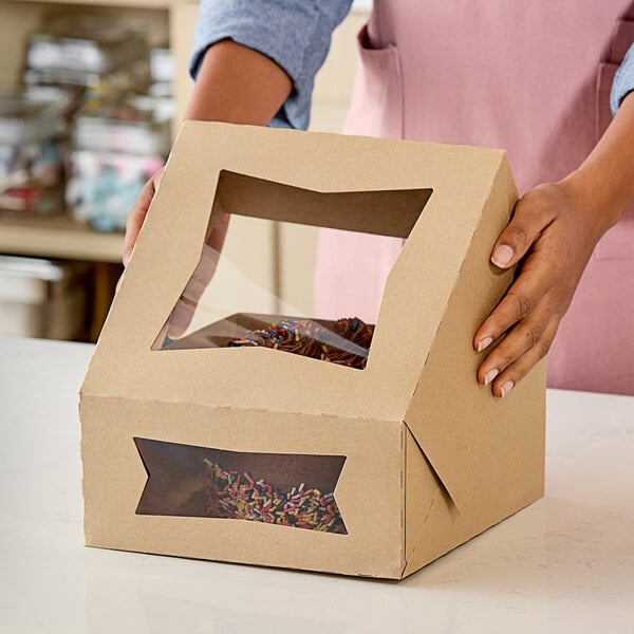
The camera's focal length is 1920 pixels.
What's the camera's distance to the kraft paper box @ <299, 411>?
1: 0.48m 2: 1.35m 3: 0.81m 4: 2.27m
2
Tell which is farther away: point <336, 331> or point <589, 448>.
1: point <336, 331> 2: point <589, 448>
2
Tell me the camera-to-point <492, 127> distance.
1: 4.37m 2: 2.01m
2
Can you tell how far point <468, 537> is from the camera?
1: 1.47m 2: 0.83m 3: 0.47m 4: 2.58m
1
